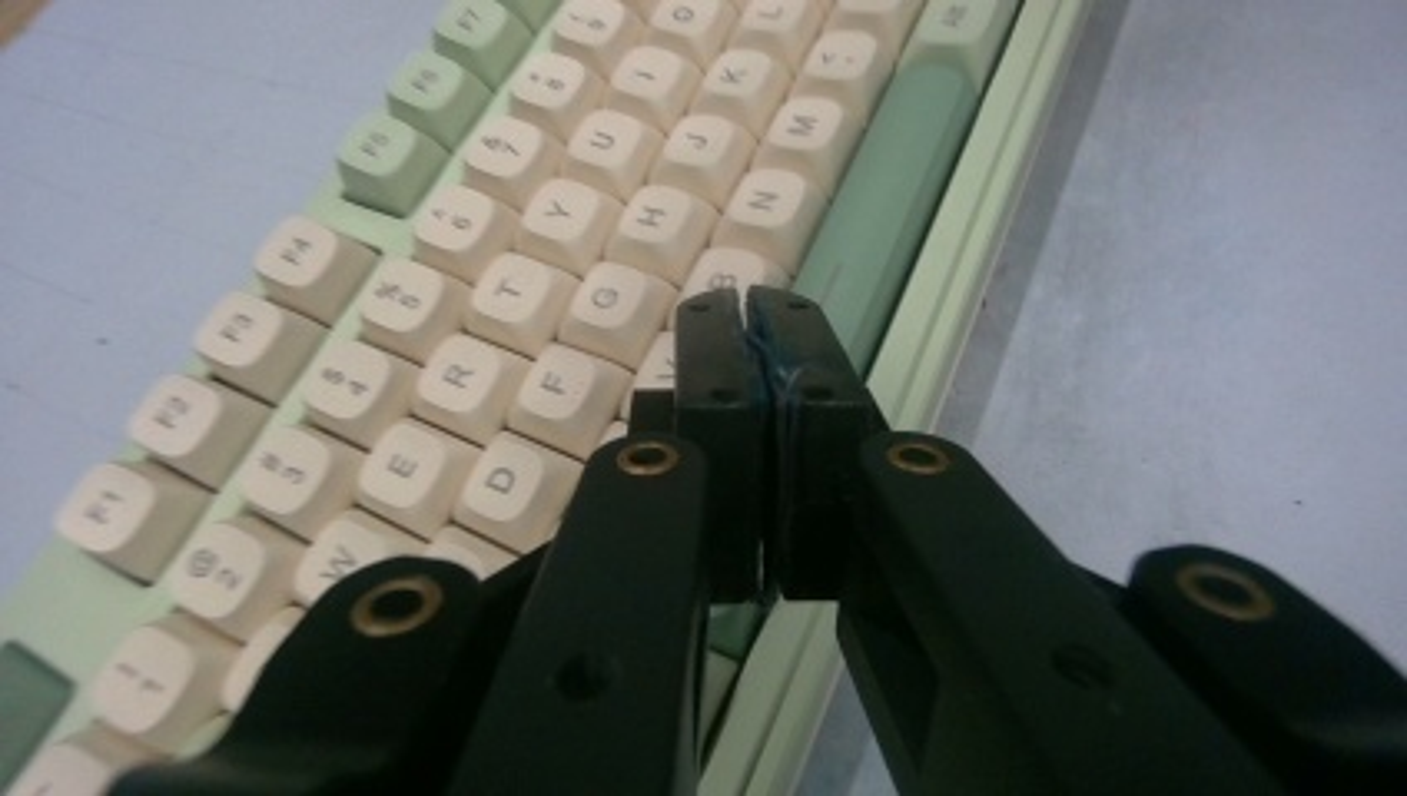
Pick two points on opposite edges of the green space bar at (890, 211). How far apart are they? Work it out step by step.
Real span ≈ 1.8 cm
Endpoints: (840, 187), (927, 229)
Span in the image = √((927 - 840)² + (229 - 187)²) = 97 px
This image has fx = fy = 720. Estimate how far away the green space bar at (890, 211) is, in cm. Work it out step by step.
Distance = focal length · real span / span in the image = 720 · 1.8 / 97 = 13.4 cm
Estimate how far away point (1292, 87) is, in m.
0.153
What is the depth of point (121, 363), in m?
0.198
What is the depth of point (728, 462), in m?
0.084
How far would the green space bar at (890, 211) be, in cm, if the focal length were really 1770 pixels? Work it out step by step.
Distance = focal length · real span / span in the image = 1770 · 1.8 / 97 = 32.8 cm
